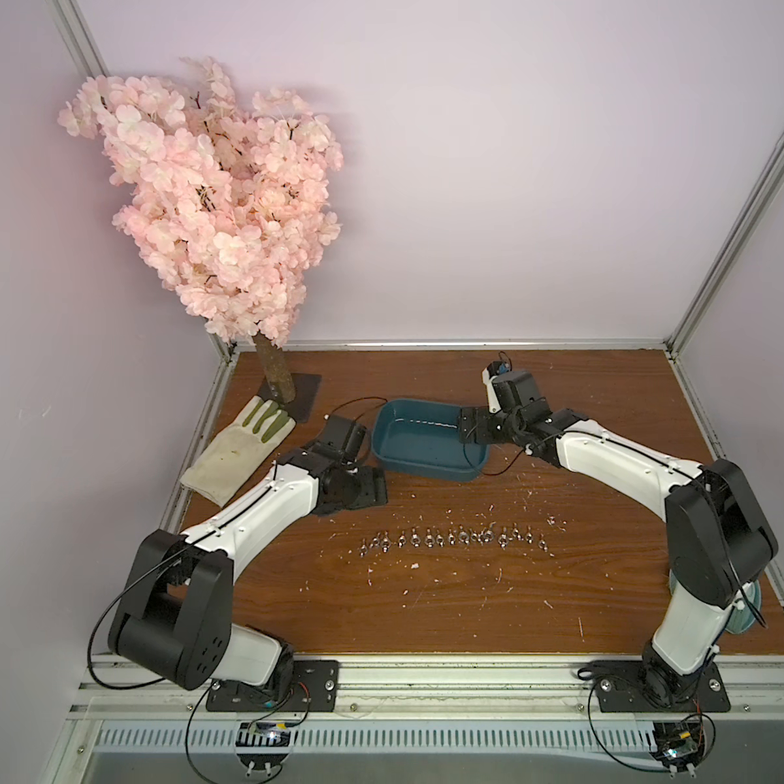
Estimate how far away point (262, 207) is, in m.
0.763
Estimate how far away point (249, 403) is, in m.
1.109
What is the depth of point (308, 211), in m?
0.761
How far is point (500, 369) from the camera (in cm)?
83.4
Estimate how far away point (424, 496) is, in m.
0.965
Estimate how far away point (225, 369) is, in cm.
124.9
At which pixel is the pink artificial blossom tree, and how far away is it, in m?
(233, 209), 0.730 m
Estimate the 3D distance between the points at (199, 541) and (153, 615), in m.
0.074
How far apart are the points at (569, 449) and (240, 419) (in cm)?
77.0
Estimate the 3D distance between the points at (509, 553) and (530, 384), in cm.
35.9
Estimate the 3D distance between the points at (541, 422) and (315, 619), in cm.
52.9
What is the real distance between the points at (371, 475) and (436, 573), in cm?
22.8
